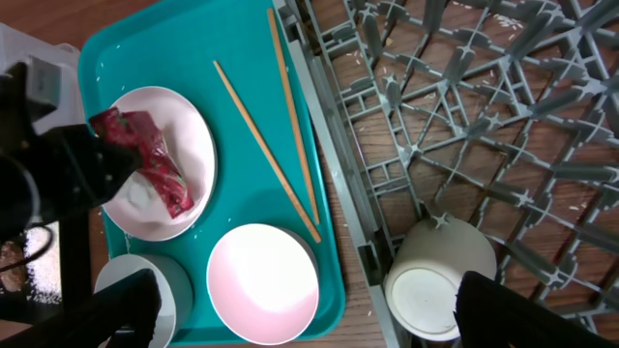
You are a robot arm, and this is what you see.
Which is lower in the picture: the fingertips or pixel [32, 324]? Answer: Pixel [32, 324] is lower in the picture.
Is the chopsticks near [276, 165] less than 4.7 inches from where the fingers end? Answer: no
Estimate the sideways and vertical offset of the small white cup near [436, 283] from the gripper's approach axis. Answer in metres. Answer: Aligning the claw with the small white cup near [436, 283] in the gripper's own frame takes 0.080 metres right and 0.072 metres down.
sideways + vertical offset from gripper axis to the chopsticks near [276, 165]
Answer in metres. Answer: Aligning the claw with the chopsticks near [276, 165] in the gripper's own frame takes 0.035 metres left and 0.065 metres down.
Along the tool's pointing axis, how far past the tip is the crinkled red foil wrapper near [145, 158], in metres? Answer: 0.245 metres or so.
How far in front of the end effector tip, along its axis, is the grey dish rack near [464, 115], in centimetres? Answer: The grey dish rack near [464, 115] is 20.4 centimetres ahead.
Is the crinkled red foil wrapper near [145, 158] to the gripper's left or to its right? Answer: That's left.
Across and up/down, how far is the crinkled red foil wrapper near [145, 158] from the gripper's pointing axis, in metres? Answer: The alignment correction needed for the crinkled red foil wrapper near [145, 158] in gripper coordinates is 0.178 metres left and 0.056 metres down.
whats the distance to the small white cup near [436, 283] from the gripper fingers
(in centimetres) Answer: 13.2 centimetres in a straight line.
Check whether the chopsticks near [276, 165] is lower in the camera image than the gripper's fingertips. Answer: No.
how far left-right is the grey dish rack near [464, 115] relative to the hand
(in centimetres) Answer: For the grey dish rack near [464, 115]: 14.0 centimetres right.
